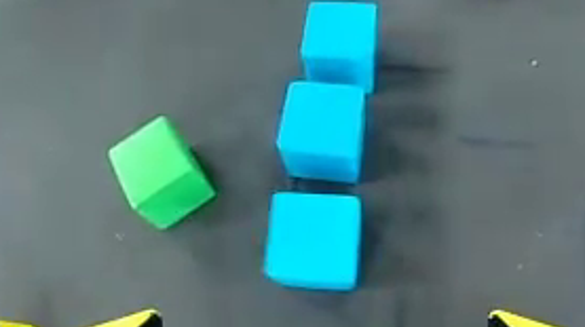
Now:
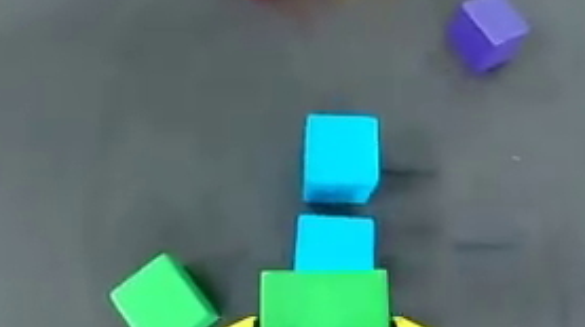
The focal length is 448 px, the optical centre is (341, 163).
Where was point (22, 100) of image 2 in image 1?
[71, 26]
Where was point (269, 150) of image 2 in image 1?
[282, 50]
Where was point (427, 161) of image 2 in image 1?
[437, 60]
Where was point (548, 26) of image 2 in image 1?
out of view
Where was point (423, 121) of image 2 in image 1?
[435, 26]
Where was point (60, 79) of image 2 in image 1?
[106, 6]
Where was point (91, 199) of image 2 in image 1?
[118, 97]
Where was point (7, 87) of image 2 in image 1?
[60, 17]
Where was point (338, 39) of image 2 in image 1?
out of view
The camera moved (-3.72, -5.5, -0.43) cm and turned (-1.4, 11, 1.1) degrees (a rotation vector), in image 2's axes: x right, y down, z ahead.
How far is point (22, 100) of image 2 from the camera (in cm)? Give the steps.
Same point in image 1: (71, 26)
Lens distortion: too large to triangulate
Estimated depth ≈ 20.7 cm
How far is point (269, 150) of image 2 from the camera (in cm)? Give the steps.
Same point in image 1: (282, 50)
Lens distortion: small
Corrected for the turn = (282, 50) rotated by (1.4, -11, -1.1) degrees = (188, 35)
Shift in y = 35 − 150 = -115 px
Pixels from centre = 35 − 163 = -128 px
Depth = (focal length × move down − pixels from centre × move ahead) / shift = (448 × (-5.5) − (-128) × (-0.43)) / (-115) = (-2464 − 55.04) / (-115) = -2519.04 / (-115) = 21.9 cm
